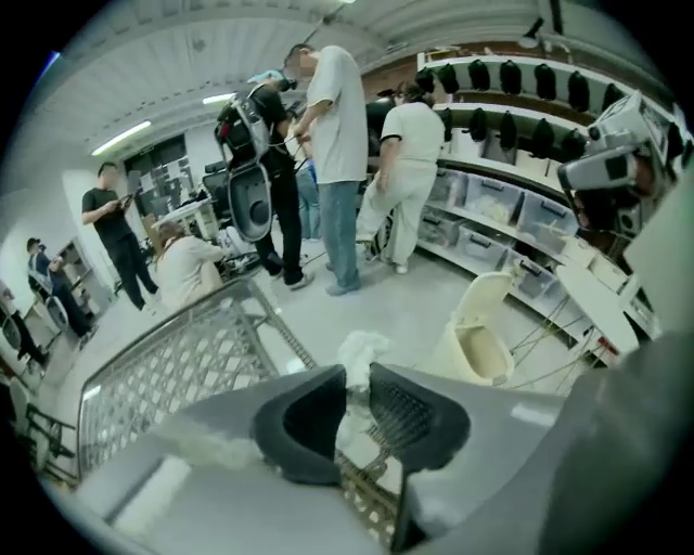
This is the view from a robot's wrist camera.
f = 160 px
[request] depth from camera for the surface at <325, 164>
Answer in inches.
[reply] about 30.6 inches
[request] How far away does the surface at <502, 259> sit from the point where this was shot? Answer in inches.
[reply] about 40.0 inches
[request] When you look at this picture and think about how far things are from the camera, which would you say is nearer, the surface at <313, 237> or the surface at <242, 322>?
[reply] the surface at <242, 322>
